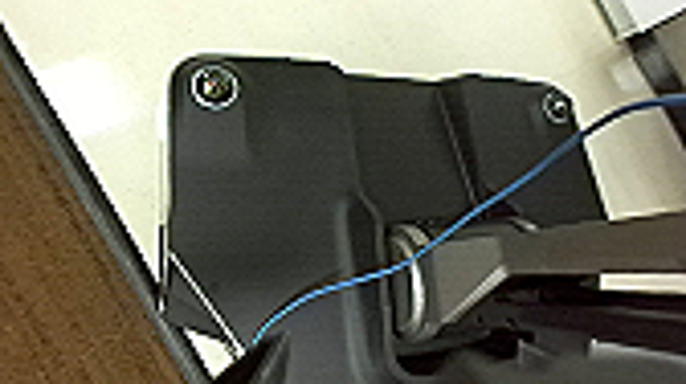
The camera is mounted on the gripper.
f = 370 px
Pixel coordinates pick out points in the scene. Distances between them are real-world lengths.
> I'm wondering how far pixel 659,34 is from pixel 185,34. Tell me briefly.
The distance is about 123.2 cm.
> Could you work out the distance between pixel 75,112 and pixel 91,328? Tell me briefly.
They're about 38.3 cm apart.
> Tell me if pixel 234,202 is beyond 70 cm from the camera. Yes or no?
No
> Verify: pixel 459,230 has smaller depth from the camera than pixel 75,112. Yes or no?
Yes
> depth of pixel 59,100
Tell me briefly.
Close to 64.1 cm.
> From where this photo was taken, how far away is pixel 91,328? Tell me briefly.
Somewhere near 66.0 cm.
